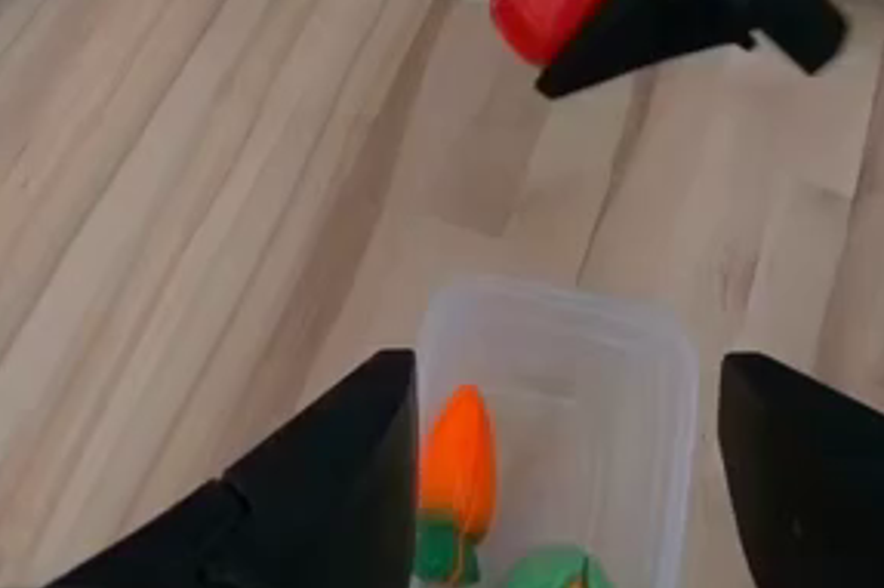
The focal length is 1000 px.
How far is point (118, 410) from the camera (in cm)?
48.9
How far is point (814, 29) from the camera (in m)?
0.320
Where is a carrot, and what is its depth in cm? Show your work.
Pixel: (460, 457)
Opposite edges: (457, 389), (457, 531)
Size in pixels = 531 - 389 = 142 px
Actual size ≈ 6.3 cm
Distance from the camera = focal length × actual size / size in pixels = 1000 × 6.3 / 142 = 44.4 cm
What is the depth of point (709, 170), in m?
0.586
